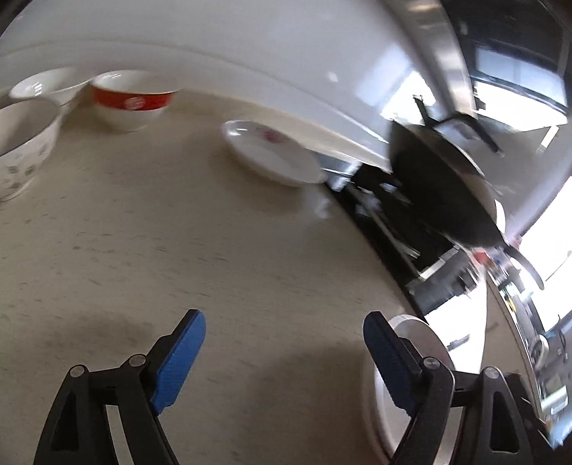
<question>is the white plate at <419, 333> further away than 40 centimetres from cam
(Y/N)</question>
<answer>N</answer>
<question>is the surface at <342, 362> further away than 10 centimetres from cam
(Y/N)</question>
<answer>Y</answer>
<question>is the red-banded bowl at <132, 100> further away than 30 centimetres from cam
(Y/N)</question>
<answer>N</answer>
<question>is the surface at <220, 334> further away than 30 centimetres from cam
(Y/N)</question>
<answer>N</answer>
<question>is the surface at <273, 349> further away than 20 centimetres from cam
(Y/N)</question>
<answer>N</answer>
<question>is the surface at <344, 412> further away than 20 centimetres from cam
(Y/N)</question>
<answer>N</answer>
